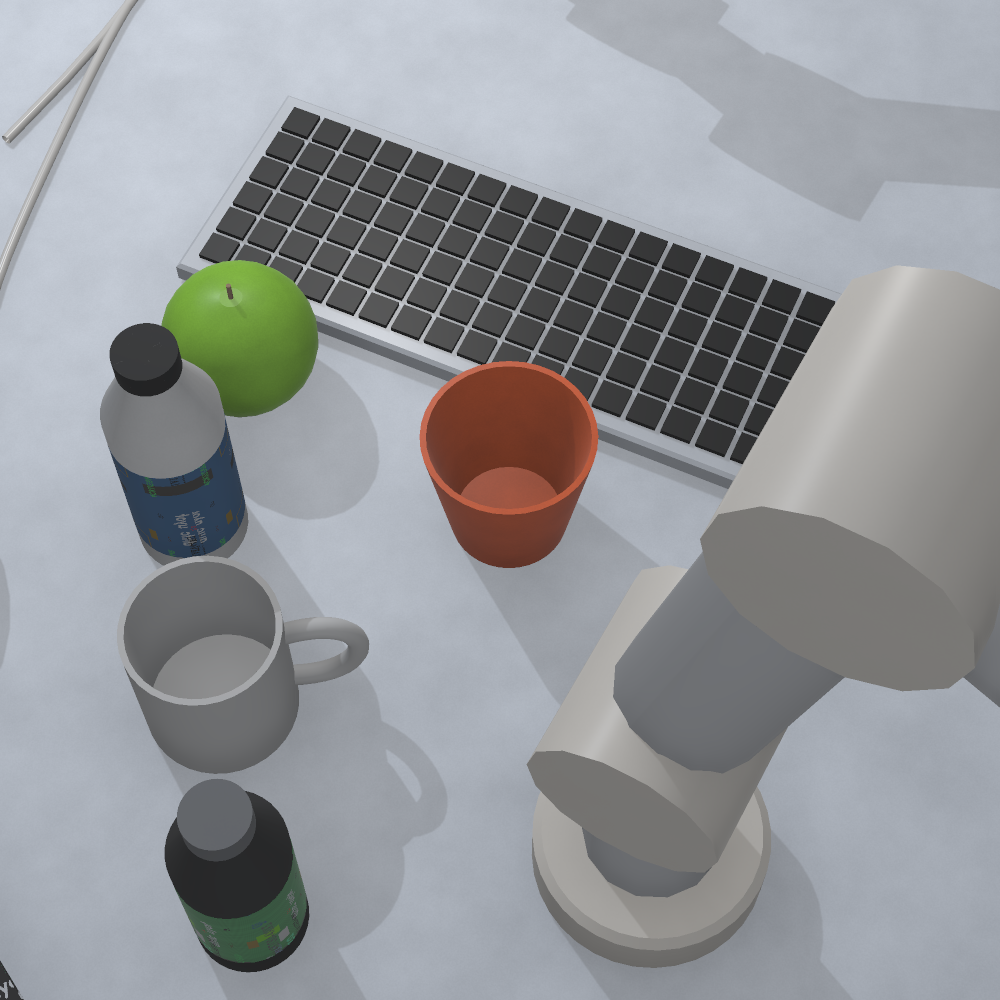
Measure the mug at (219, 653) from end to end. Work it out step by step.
Physical span ≈ 8.6 cm
Edge pixels: (149, 726), (275, 597)
Span in pixels = √((275 − 149)² + (726 − 597)²) = 180 px
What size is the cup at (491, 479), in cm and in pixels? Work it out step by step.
Physical span ≈ 9.9 cm
Edge pixels: (463, 548), (538, 366)
Span in pixels = √((538 − 463)² + (548 − 366)²) = 197 px
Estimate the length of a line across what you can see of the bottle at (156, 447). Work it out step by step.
Physical span ≈ 5.3 cm
Edge pixels: (112, 458), (227, 430)
Span in pixels = √((227 − 112)² + (458 − 430)²) = 118 px
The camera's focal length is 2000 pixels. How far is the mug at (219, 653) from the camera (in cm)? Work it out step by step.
Distance from the camera = focal length × physical span ÷ span in pixels = 2000 × 8.6 ÷ 180 = 95.6 cm
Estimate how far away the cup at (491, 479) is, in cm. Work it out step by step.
Distance from the camera = focal length × physical span ÷ span in pixels = 2000 × 9.9 ÷ 197 = 100.5 cm
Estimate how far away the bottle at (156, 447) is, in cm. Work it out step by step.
Distance from the camera = focal length × physical span ÷ span in pixels = 2000 × 5.3 ÷ 118 = 89.8 cm
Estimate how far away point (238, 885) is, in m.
0.810
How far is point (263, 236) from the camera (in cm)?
107.4
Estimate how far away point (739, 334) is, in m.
1.042
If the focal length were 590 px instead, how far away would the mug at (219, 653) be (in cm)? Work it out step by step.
Distance from the camera = focal length × physical span ÷ span in pixels = 590 × 8.6 ÷ 180 = 28.2 cm
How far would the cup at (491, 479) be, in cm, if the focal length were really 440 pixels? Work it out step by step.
Distance from the camera = focal length × physical span ÷ span in pixels = 440 × 9.9 ÷ 197 = 22.1 cm
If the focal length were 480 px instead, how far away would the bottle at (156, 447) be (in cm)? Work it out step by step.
Distance from the camera = focal length × physical span ÷ span in pixels = 480 × 5.3 ÷ 118 = 21.6 cm
